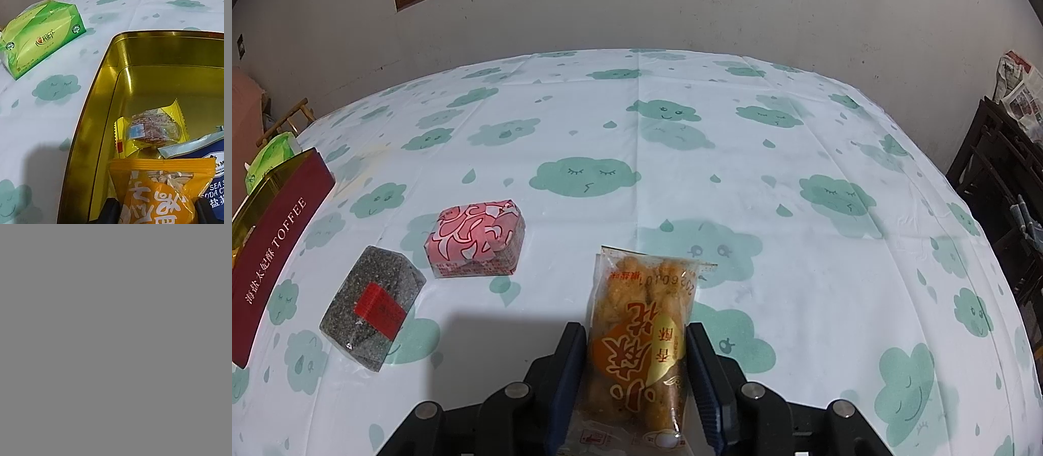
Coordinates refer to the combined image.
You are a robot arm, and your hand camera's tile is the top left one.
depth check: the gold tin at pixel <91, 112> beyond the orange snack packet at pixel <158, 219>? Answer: yes
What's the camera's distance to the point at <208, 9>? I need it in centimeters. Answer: 30.4
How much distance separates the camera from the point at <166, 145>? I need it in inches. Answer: 5.7
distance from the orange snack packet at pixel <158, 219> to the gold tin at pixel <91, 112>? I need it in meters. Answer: 0.095
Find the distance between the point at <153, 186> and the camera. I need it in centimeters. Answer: 10.1
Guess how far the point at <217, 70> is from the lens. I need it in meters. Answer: 0.204
